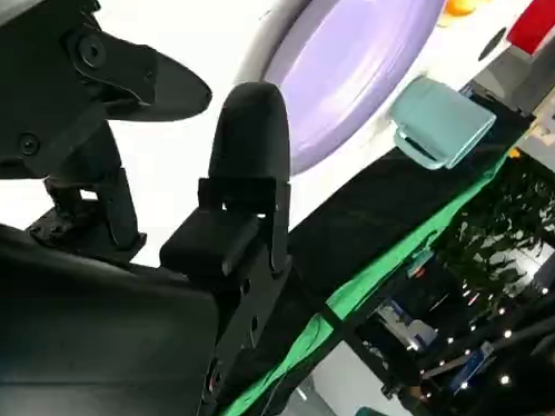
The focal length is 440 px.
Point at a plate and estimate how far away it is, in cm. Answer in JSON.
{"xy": [360, 48], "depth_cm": 34.6}
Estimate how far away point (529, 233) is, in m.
3.736
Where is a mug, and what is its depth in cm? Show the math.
Location: (444, 124)
Opposite edges: (415, 161), (456, 91)
Size in the image = sqrt((456 - 415)**2 + (161 - 91)**2) = 81 px
Actual size ~ 9.1 cm
Depth = focal length * actual size / size in the image = 440 * 9.1 / 81 = 49.4 cm
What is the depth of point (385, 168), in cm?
104.6
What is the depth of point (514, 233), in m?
3.797
